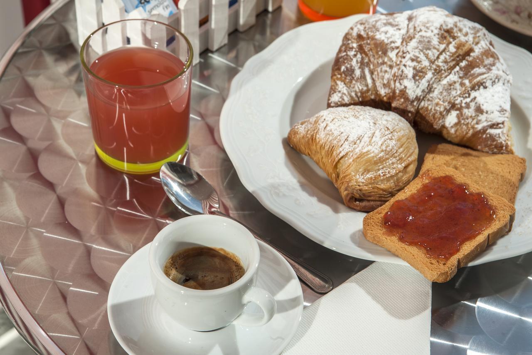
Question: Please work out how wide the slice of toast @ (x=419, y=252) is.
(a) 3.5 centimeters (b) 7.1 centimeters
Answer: (b) 7.1 centimeters

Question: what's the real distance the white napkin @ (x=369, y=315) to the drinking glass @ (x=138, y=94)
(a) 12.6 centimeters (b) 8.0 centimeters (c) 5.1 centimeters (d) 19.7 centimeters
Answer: (d) 19.7 centimeters

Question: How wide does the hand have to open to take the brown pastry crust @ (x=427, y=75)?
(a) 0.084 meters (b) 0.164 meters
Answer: (a) 0.084 meters

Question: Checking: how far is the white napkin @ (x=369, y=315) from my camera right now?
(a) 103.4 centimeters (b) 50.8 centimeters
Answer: (b) 50.8 centimeters

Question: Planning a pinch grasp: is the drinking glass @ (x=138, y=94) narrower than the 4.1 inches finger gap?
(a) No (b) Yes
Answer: (b) Yes

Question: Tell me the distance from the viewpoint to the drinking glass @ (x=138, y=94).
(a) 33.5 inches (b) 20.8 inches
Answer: (b) 20.8 inches

